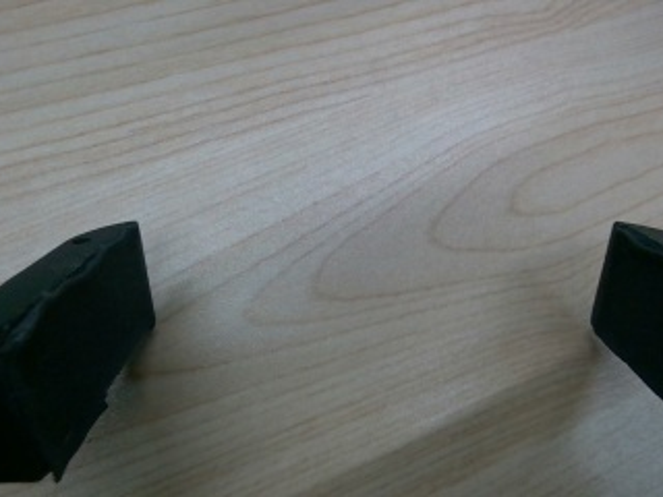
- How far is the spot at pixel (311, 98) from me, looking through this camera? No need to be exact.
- Roughly 13 cm from the viewpoint.
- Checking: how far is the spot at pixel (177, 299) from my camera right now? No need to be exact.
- The camera is 10 cm from the spot at pixel (177, 299).
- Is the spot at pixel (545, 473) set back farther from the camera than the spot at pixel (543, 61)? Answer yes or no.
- No.
